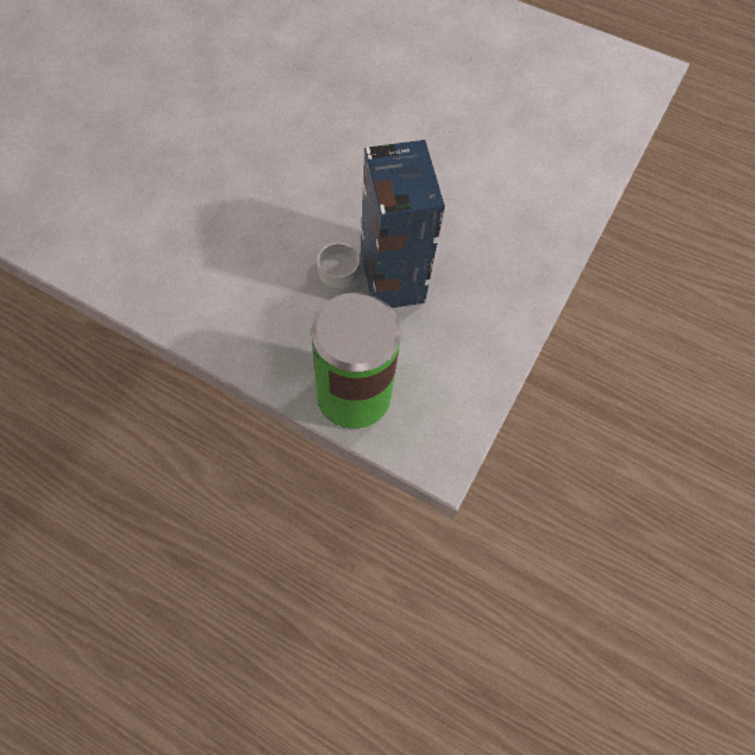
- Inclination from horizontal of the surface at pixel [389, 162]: 0 deg
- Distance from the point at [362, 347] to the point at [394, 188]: 13.2 cm
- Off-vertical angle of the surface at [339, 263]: 90 deg
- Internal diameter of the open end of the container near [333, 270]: 3.6 cm
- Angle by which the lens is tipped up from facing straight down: 26 deg
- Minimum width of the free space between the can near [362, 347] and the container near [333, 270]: 8.0 cm
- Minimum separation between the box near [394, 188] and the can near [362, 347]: 5.6 cm
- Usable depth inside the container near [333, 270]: 1.6 cm
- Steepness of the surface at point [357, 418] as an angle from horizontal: 90 deg
